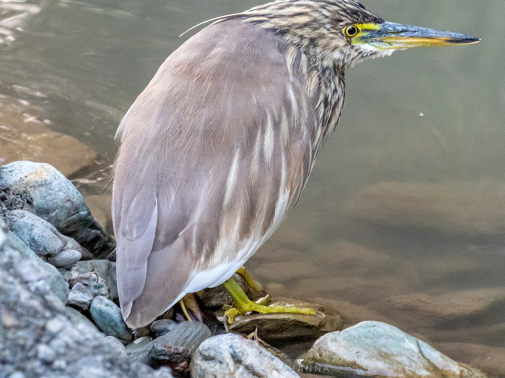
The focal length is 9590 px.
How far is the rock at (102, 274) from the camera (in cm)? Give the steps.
Endpoints: (73, 267), (115, 267)
True size ≈ 2.7 cm
Apparent size = 115 - 73 = 42 px
Distance from the camera = focal length × true size / apparent size = 9590 × 2.7 / 42 = 616.5 cm
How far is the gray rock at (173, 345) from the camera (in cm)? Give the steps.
Endpoints: (132, 360), (209, 328)
True size ≈ 5.3 cm
Apparent size = √((209 - 132)² + (360 - 328)²) = 83 px
Distance from the camera = focal length × true size / apparent size = 9590 × 5.3 / 83 = 612.4 cm
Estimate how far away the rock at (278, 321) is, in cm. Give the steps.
Endpoints: (226, 326), (342, 326)
True size ≈ 7.5 cm
Apparent size = 342 - 226 = 116 px
Distance from the camera = focal length × true size / apparent size = 9590 × 7.5 / 116 = 620.0 cm
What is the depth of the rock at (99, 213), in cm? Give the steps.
Endpoints: (103, 194), (104, 228)
True size ≈ 2.2 cm
Apparent size = √((104 - 103)² + (228 - 194)²) = 34 px
Distance from the camera = focal length × true size / apparent size = 9590 × 2.2 / 34 = 620.5 cm
